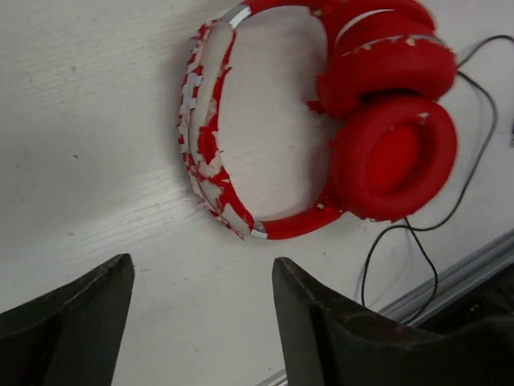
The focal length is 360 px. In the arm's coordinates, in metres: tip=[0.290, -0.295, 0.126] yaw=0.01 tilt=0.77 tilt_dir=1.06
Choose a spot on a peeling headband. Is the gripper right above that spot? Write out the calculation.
Peeling headband: at (202, 137)
Spot straight below the gripper: (138, 214)
Gap right in the picture: about 0.032 m
Gap up in the picture: about 0.051 m
Picture right, in the arm's axes = (cos(yaw), sin(yaw)) = (cos(0.01), sin(0.01)) = (1.000, 0.010)
Picture up, in the arm's axes = (-sin(yaw), cos(yaw)) = (-0.010, 1.000)
Move = gap right * picture right + gap up * picture up = 0.032 * (1.000, 0.010) + 0.051 * (-0.010, 1.000) = (0.031, 0.051) m
Goal = tip + move = (0.290, -0.295) + (0.031, 0.051) = (0.321, -0.244) m
Distance to move = sqrt(0.031^2 + 0.051^2) = 0.060 m
Lined up (within 0.02 m)? 0.060 >= 0.02, so no
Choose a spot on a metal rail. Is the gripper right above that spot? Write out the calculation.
Metal rail: at (444, 276)
Spot straight below the gripper: (138, 214)
Gap right in the picture: about 0.346 m
Gap up in the picture: about -0.104 m
Picture right, in the arm's axes = (cos(yaw), sin(yaw)) = (cos(0.01), sin(0.01)) = (1.000, 0.010)
Picture up, in the arm's axes = (-sin(yaw), cos(yaw)) = (-0.010, 1.000)
Move = gap right * picture right + gap up * picture up = 0.346 * (1.000, 0.010) + (-0.104) * (-0.010, 1.000) = (0.347, -0.101) m
Goal = tip + move = (0.290, -0.295) + (0.347, -0.101) = (0.637, -0.396) m
Distance to move = sqrt(0.347^2 + (-0.101)^2) = 0.361 m
Lined up (within 0.02 m)? 0.361 >= 0.02, so no
